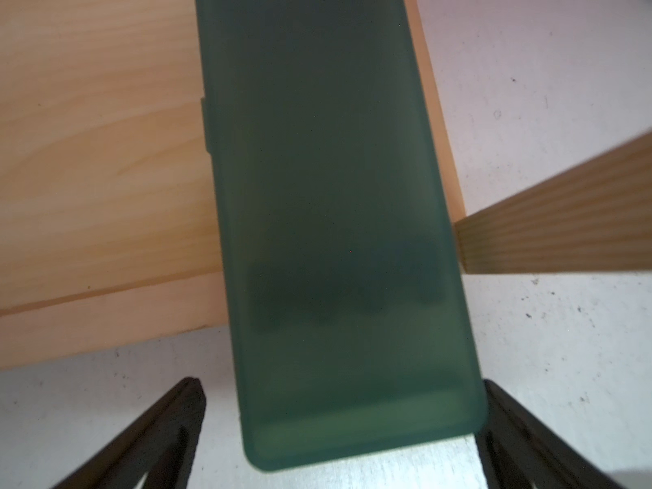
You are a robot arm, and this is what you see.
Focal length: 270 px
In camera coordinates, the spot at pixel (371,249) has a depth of 8 cm.
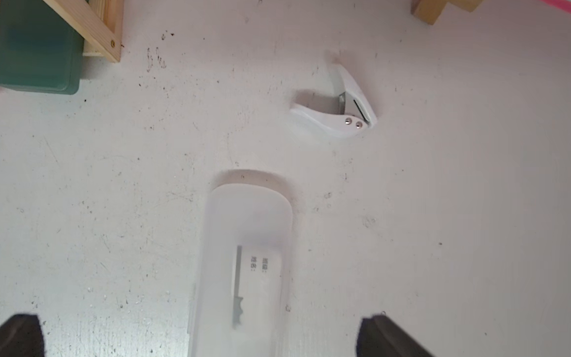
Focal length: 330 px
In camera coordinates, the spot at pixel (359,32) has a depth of 32 cm.
